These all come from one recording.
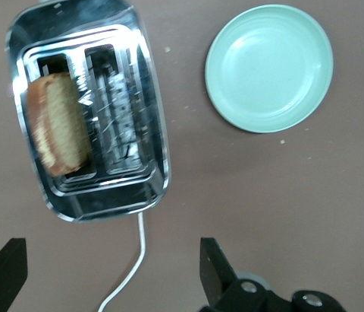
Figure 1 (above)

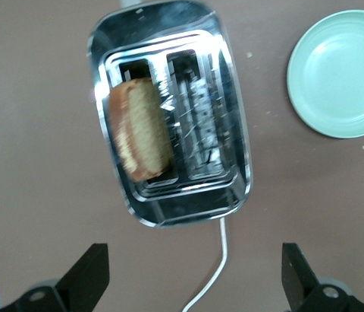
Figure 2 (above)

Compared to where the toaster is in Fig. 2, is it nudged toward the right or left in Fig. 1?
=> left
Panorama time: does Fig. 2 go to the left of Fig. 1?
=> yes
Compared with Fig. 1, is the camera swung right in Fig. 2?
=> no
